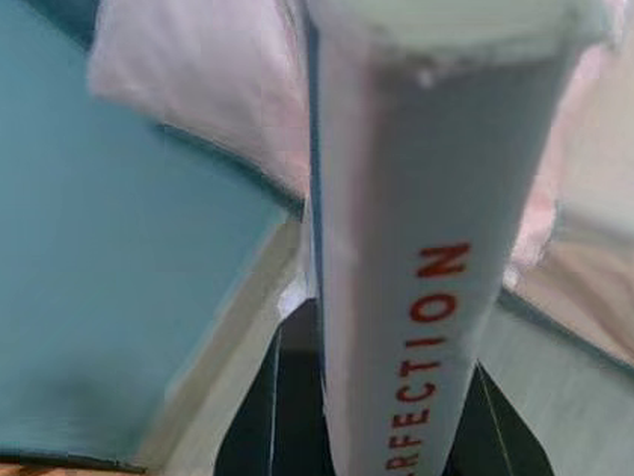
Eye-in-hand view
The distance from the camera to the surface at x=433, y=467 is 2.6 inches.
The scene depth at the surface at x=343, y=463 is 2.5 inches.
The camera sees the surface at x=292, y=432 at a depth of 2.7 inches.
